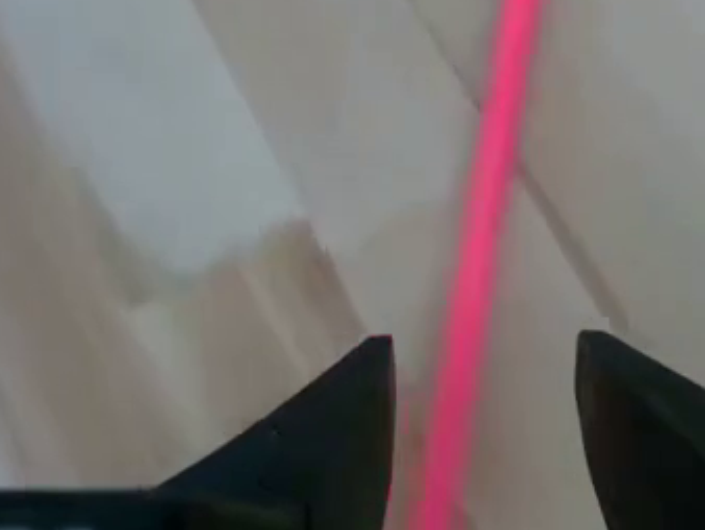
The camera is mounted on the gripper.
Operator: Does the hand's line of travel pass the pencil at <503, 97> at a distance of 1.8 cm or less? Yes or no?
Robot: no
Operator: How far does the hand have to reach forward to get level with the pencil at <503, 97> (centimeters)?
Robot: 5.2 cm
